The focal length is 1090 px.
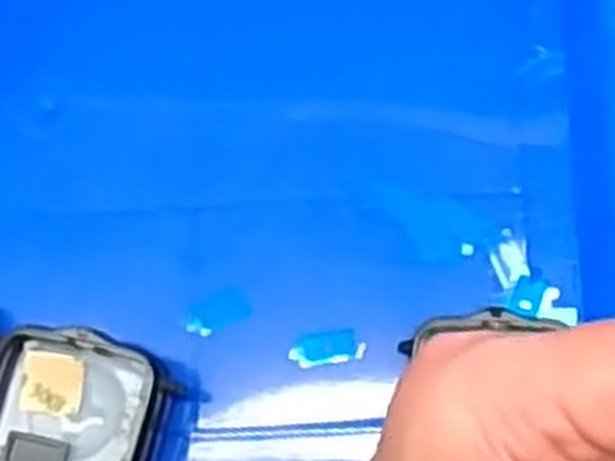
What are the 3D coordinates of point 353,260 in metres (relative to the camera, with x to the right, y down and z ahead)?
(0.013, 0.008, 0.301)

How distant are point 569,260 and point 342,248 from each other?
0.062 m

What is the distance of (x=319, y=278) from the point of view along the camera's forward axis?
30.1 centimetres

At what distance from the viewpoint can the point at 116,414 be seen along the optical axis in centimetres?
28.8

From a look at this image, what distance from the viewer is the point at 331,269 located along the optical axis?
30.1cm

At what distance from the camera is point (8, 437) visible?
0.291 meters

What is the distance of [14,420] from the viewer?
0.292 m

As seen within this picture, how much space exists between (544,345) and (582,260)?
12.0 centimetres

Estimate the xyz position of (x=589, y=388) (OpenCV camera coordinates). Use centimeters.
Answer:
(4.3, 2.4, 16.2)

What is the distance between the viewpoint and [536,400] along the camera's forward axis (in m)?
0.164

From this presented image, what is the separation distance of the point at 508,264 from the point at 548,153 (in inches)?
1.29

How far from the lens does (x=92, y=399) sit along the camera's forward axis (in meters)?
0.292

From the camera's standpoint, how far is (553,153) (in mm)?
293

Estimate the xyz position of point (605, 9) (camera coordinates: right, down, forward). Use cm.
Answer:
(7.7, -5.8, 27.8)

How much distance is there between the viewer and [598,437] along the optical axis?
0.529ft
